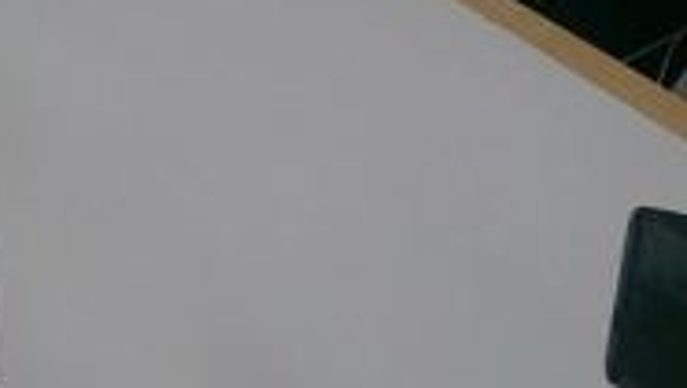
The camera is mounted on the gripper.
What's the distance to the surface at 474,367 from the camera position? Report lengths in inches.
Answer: 9.7 in
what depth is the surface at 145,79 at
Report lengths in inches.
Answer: 11.9 in
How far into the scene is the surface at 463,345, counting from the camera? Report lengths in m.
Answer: 0.252 m
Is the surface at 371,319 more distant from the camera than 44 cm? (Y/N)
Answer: N
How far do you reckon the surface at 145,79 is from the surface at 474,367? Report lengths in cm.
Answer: 15.9 cm
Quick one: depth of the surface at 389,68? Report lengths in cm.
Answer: 37.2 cm
